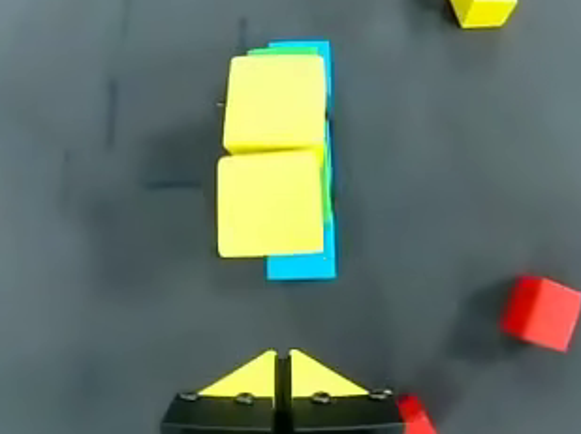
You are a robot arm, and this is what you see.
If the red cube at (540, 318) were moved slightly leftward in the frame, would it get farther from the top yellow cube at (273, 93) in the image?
no

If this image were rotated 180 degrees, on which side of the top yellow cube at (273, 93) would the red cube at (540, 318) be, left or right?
left

